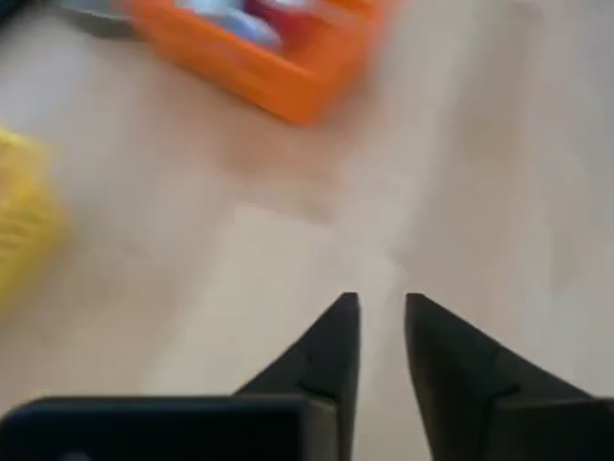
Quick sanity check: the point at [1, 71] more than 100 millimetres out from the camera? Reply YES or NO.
YES
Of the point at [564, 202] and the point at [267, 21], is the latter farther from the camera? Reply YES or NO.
YES
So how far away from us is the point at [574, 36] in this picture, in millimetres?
296
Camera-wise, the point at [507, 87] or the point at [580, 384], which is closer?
point at [580, 384]
